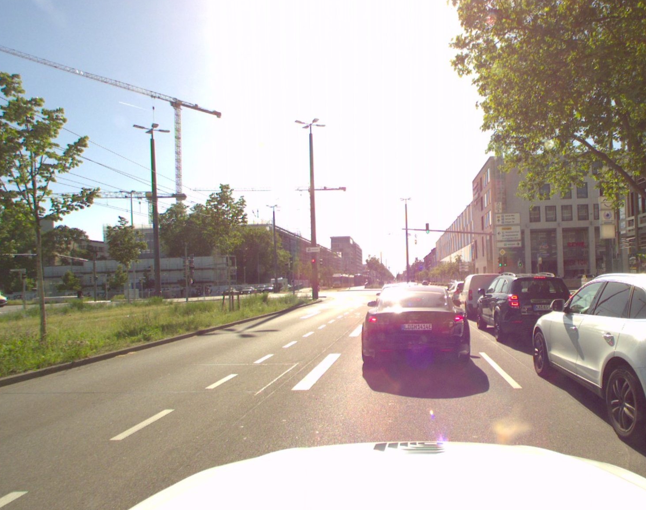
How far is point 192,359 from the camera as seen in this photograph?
30.0 ft

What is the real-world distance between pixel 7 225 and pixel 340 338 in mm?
19400

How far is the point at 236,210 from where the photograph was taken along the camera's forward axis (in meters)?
20.9

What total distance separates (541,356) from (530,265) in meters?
64.6

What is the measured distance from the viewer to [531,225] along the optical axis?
63.8 metres

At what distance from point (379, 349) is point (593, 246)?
225 ft

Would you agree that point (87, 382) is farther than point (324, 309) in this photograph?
No

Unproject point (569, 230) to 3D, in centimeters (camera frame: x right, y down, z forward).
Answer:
(4104, -414, 6505)

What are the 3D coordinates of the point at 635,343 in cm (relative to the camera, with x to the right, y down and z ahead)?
(287, 80, 342)

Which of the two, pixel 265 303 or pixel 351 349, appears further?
pixel 265 303

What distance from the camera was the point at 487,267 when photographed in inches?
2782

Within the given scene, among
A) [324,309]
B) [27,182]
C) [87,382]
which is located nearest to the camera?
[87,382]

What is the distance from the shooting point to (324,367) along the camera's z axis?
25.1 ft

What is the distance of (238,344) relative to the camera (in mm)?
10971

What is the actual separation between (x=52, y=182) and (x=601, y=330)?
11.7 m

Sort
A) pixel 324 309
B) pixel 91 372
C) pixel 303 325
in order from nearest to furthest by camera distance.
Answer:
pixel 91 372 < pixel 303 325 < pixel 324 309

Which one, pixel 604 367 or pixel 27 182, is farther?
pixel 27 182

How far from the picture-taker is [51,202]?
36.8 feet

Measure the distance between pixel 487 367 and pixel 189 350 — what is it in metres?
6.72

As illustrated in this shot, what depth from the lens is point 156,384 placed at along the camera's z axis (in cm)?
693

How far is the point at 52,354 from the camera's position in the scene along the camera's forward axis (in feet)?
28.8

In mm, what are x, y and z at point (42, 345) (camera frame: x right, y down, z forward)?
(-4897, 1659, 8701)

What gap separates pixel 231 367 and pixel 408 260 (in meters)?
62.9
